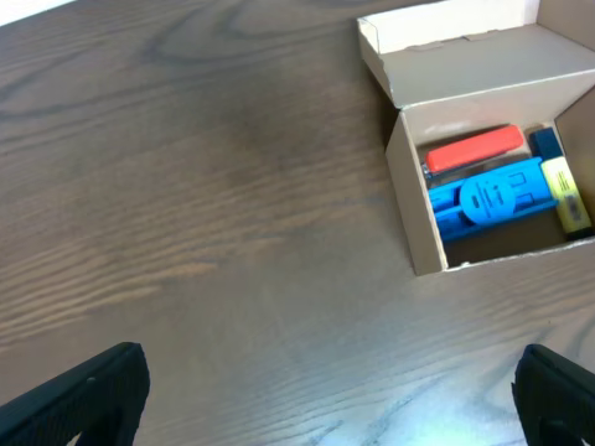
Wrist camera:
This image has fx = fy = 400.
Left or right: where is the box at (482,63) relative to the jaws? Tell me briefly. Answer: Going by the photo, right.
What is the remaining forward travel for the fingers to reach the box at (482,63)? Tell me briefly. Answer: Around 32.6 cm forward.
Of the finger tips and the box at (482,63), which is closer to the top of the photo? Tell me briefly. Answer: The box at (482,63) is closer to the top edge than the finger tips.
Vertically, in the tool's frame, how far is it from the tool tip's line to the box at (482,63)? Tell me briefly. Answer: Should be 4.2 cm up.
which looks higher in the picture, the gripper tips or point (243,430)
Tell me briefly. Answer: The gripper tips are higher in the picture.
